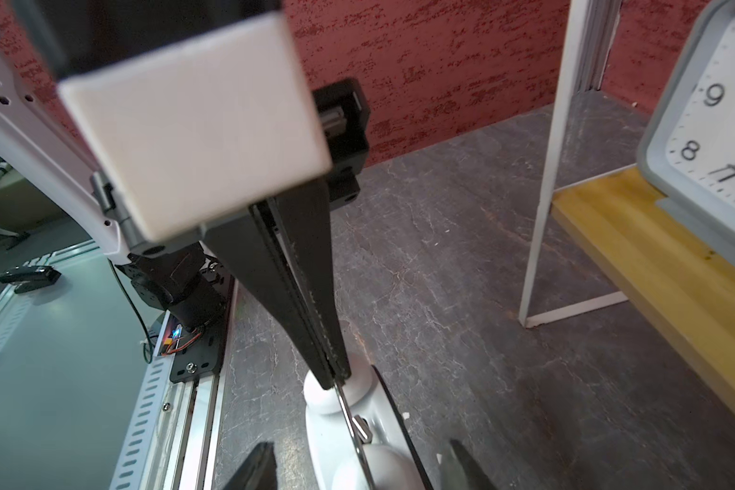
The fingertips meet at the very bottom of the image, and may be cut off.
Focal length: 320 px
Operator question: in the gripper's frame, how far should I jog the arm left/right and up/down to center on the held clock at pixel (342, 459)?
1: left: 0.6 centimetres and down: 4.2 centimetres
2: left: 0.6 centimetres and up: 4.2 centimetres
1
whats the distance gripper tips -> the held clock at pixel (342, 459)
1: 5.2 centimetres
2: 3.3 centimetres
1
